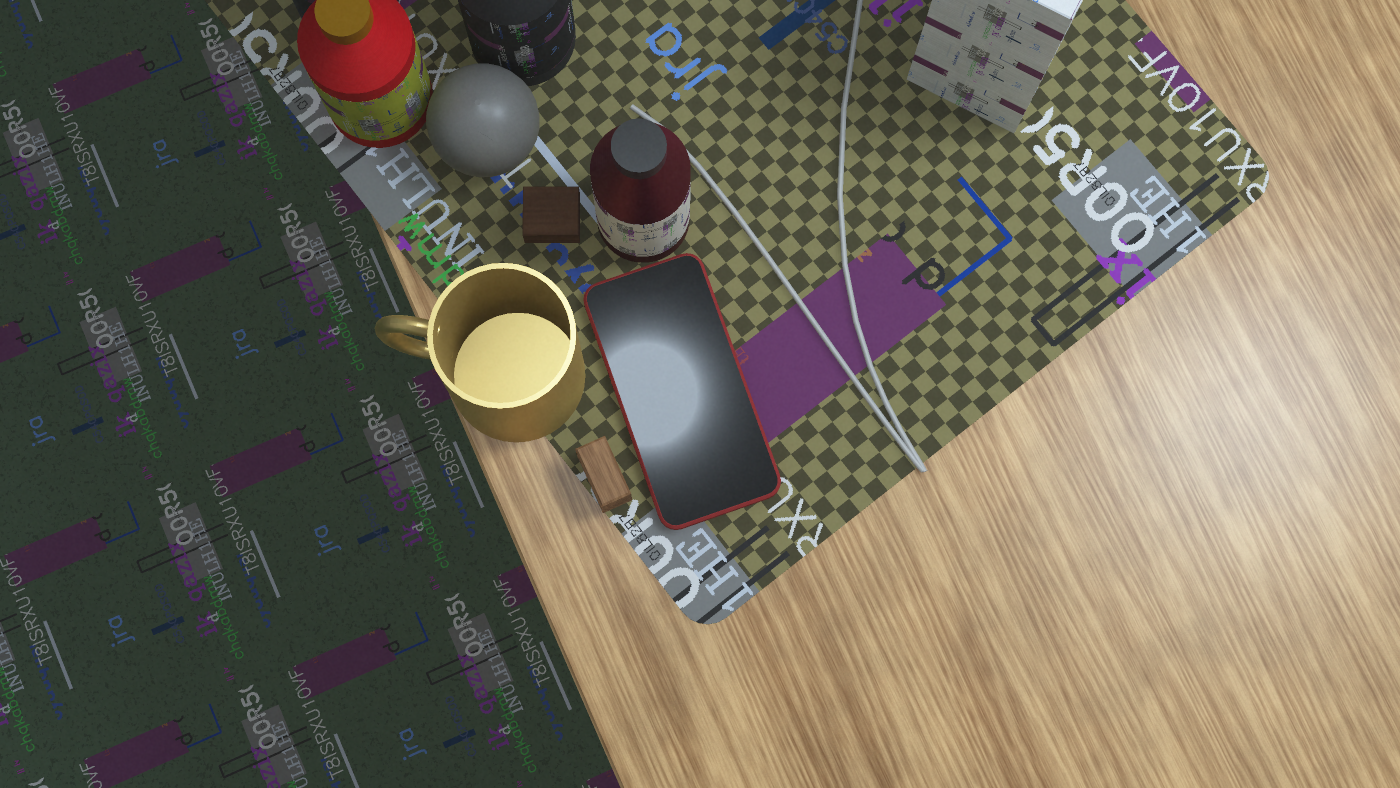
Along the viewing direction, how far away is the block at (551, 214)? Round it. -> 4 feet
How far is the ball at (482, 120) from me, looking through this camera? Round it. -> 4 feet
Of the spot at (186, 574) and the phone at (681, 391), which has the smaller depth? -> The phone at (681, 391)
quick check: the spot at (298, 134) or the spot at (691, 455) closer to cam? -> The spot at (691, 455)
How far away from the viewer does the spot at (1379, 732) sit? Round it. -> 4 feet
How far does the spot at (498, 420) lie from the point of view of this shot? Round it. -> 4 feet
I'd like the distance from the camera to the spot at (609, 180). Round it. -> 4 feet
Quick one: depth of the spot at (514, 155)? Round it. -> 4 feet
